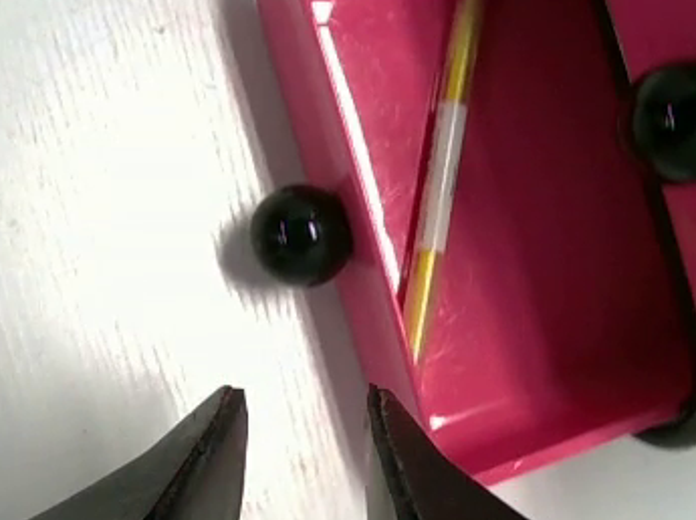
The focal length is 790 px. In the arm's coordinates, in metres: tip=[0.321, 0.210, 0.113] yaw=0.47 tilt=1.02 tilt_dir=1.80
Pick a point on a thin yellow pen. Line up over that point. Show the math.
Thin yellow pen: pixel (442, 178)
Where the gripper would land: (202, 399)
Gap right in the image ≈ 0.072 m
Gap up in the image ≈ 0.071 m
Image right, in the arm's axes = (cos(yaw), sin(yaw)) = (cos(0.47), sin(0.47)) = (0.892, 0.453)
Image up, in the arm's axes = (-sin(yaw), cos(yaw)) = (-0.453, 0.892)
Move = gap right × image right + gap up × image up = 0.072 × (0.892, 0.453) + 0.071 × (-0.453, 0.892) = (0.032, 0.096) m
Goal = tip + move = (0.321, 0.210) + (0.032, 0.096) = (0.353, 0.306) m
Length of the move = √(0.032² + 0.096²) = 0.101 m
Already lined up (within 0.02 m)? 0.101 ≥ 0.02, so no
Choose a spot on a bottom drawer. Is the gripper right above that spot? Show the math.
Bottom drawer: pixel (549, 331)
Where the gripper would land: (202, 399)
Gap right in the image ≈ 0.118 m
Gap up in the image ≈ 0.024 m
Image right, in the arm's axes = (cos(yaw), sin(yaw)) = (cos(0.47), sin(0.47)) = (0.892, 0.453)
Image up, in the arm's axes = (-sin(yaw), cos(yaw)) = (-0.453, 0.892)
Move = gap right × image right + gap up × image up = 0.118 × (0.892, 0.453) + 0.024 × (-0.453, 0.892) = (0.094, 0.075) m
Goal = tip + move = (0.321, 0.210) + (0.094, 0.075) = (0.415, 0.285) m
Length of the move = √(0.094² + 0.075²) = 0.120 m
Lined up (within 0.02 m)? 0.120 ≥ 0.02, so no
